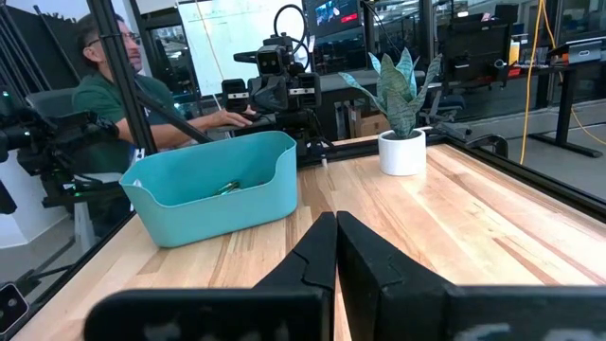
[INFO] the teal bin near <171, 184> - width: 25.4 centimetres
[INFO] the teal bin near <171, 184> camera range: 58.8 centimetres
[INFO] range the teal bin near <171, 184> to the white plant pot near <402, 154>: 45.2 centimetres
